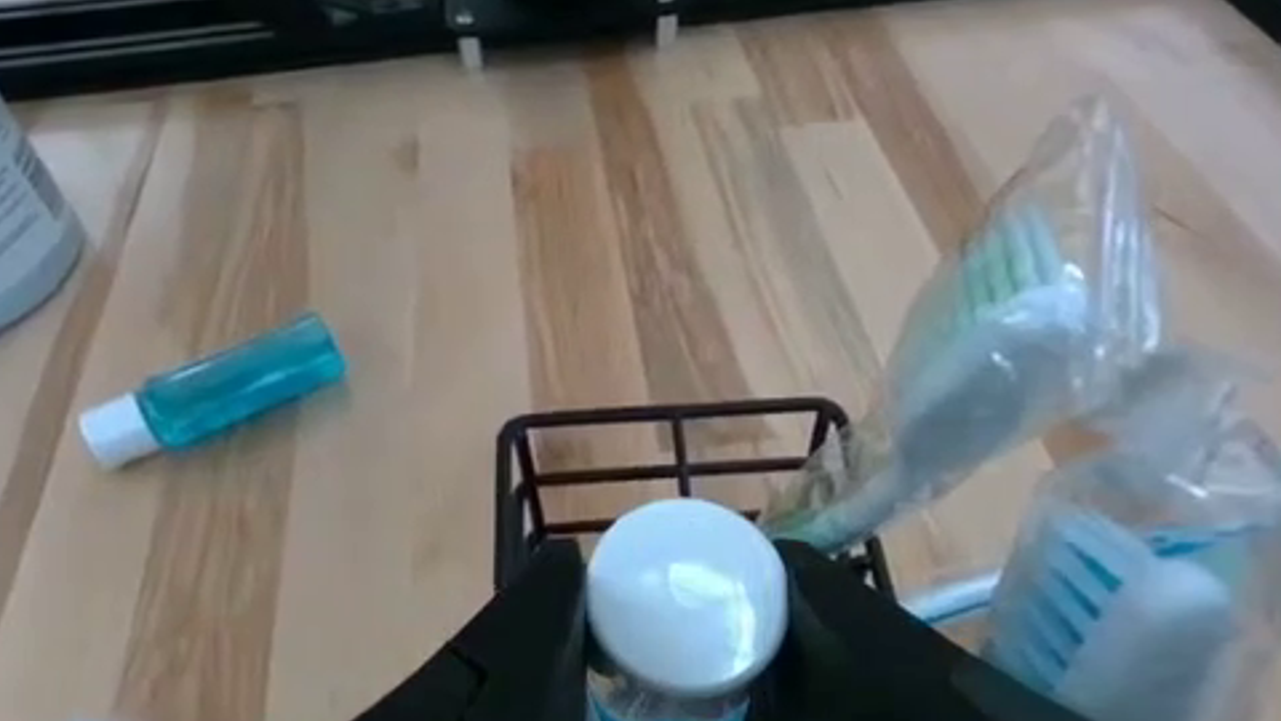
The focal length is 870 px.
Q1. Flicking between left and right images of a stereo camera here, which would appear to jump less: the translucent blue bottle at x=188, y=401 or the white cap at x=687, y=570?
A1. The translucent blue bottle

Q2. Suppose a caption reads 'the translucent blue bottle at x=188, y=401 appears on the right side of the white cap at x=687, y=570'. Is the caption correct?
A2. No

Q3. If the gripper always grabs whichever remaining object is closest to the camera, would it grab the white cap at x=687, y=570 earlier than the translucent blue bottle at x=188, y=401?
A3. Yes

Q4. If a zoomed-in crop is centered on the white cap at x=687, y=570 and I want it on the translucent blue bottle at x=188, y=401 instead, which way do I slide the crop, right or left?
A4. Left

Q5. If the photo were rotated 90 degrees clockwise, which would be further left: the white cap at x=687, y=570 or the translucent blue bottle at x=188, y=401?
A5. The white cap

